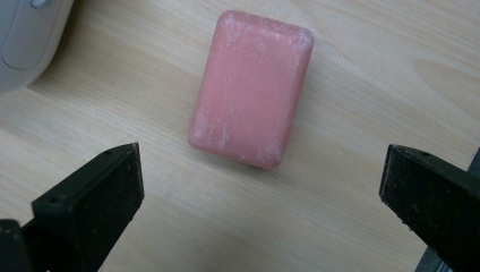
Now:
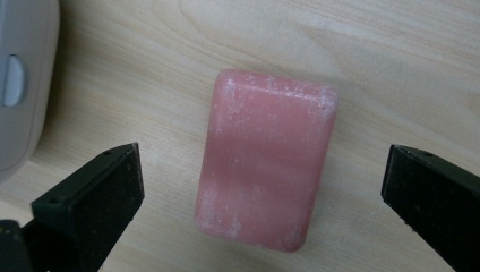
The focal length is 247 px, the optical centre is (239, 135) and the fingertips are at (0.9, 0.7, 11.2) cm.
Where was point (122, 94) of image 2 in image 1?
[133, 37]
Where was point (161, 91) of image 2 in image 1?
[167, 36]
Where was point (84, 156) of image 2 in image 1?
[89, 90]
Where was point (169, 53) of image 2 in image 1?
[176, 6]
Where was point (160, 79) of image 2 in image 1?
[167, 27]
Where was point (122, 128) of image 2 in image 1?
[129, 67]
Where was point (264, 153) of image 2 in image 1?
[253, 75]
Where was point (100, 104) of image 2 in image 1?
[111, 44]
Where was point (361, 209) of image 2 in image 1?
[329, 148]
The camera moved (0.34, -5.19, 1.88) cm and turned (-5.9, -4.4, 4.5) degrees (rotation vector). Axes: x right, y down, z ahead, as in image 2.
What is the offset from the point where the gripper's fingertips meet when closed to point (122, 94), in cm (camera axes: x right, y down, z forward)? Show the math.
Same point in image 1: (133, 37)
Lens distortion: small
Without the rotation = (133, 37) rotated by (5.9, 4.4, -4.5) degrees = (142, 18)
Disparity in y = 18 - 94 = -76 px
Pixels from centre = 18 - 135 = -117 px
Depth = (focal length · move down - pixels from centre · move ahead) / disparity = (247 · (-5.19) - (-117) · 1.88) / (-76) = (-1281.93 - (-219.96)) / (-76) = -1061.97 / (-76) = 14.0 cm
Right of the camera = (x - centre x) · depth / focal length = (122 - 239) · 14.0 / 247 = -6.6 cm
Down from the camera = (y - centre y) · depth / focal length = (94 - 135) · 14.0 / 247 = -2.3 cm
Offset = (right, down, depth) - fingertips = (-6.6, -2.3, 14.0) - (0.9, 0.7, 11.2) = (-7.5, -3.0, 2.8) cm
Between the fingers? no
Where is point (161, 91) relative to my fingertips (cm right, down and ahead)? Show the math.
Same point in image 1: (167, 36)
Lens distortion: small
Without the rotation = (167, 36) rotated by (5.9, 4.4, -4.5) degrees = (176, 13)
Disparity in y = 13 - 91 = -78 px
Pixels from centre = 13 - 135 = -122 px
Depth = (focal length · move down - pixels from centre · move ahead) / disparity = (247 · (-5.19) - (-122) · 1.88) / (-78) = (-1281.93 - (-229.36)) / (-78) = -1052.57 / (-78) = 13.5 cm
Right of the camera = (x - centre x) · depth / focal length = (161 - 239) · 13.5 / 247 = -4.3 cm
Down from the camera = (y - centre y) · depth / focal length = (91 - 135) · 13.5 / 247 = -2.4 cm
Offset = (right, down, depth) - fingertips = (-4.3, -2.4, 13.5) - (0.9, 0.7, 11.2) = (-5.2, -3.1, 2.3) cm
Between the fingers? no
